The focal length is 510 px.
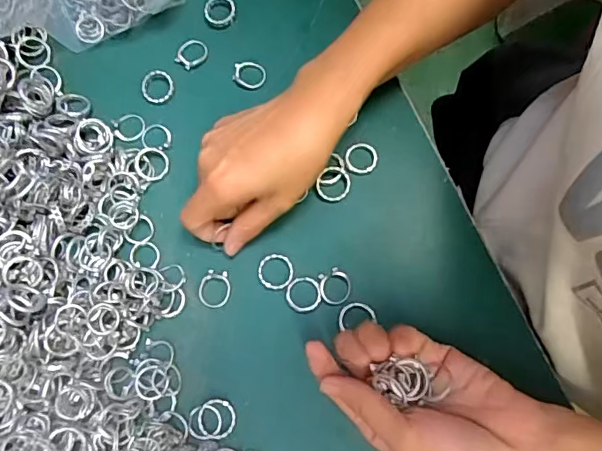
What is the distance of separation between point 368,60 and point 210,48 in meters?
0.139

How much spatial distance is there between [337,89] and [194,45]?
142 mm

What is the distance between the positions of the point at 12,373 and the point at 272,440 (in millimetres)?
164

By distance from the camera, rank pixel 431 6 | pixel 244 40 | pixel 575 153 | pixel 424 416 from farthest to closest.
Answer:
1. pixel 244 40
2. pixel 431 6
3. pixel 424 416
4. pixel 575 153

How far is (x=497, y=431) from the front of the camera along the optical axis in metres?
0.263

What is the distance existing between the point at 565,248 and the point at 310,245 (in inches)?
6.01

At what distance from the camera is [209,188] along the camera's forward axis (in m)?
0.300

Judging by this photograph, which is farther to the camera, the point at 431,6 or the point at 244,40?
the point at 244,40

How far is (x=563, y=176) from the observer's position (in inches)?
10.04

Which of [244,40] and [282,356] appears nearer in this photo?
[282,356]

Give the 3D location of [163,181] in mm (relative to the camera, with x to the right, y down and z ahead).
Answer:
(-98, -31, 358)

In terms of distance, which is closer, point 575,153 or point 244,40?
point 575,153

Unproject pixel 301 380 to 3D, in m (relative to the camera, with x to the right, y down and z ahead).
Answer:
(0.000, 0.101, 0.333)

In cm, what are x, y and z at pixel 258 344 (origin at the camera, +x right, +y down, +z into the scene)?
(-2.8, 7.8, 33.6)

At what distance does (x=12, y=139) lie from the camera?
1.139 feet

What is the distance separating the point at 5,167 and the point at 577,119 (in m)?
0.324

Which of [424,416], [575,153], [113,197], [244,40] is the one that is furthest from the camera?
[244,40]

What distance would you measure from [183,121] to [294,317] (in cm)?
16.2

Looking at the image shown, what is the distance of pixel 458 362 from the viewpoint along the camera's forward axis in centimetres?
28.9

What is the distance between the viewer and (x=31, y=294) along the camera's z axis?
1.046 feet

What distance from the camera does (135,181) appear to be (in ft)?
1.157

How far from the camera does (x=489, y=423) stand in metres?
0.266

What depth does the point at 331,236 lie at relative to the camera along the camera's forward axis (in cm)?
35.1
